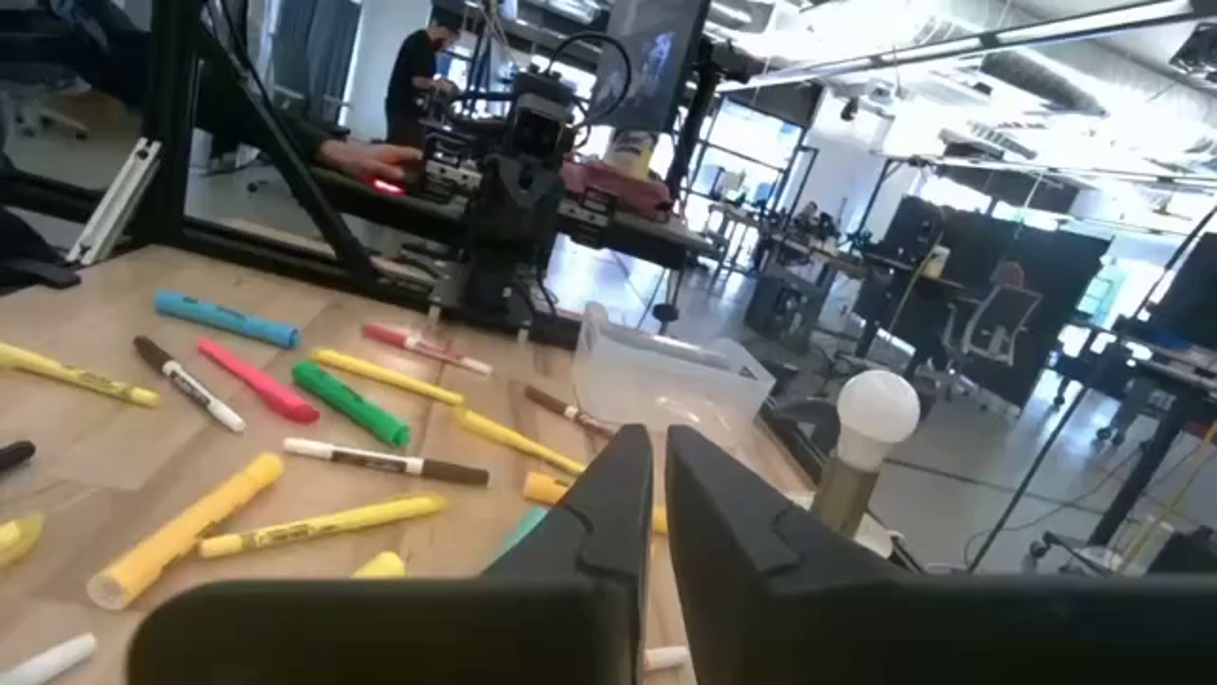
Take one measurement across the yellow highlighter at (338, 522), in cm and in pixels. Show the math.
Actual size ≈ 13.3 cm
Opposite edges: (201, 550), (443, 501)
Size in the image = √((443 - 201)² + (550 - 501)²) = 247 px
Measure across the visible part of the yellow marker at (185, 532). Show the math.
Actual size ≈ 11.3 cm
Opposite edges: (96, 602), (279, 459)
Size in the image = √((279 - 96)² + (602 - 459)²) = 232 px
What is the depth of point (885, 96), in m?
4.798
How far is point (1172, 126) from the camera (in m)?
4.194
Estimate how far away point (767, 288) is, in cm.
470.5
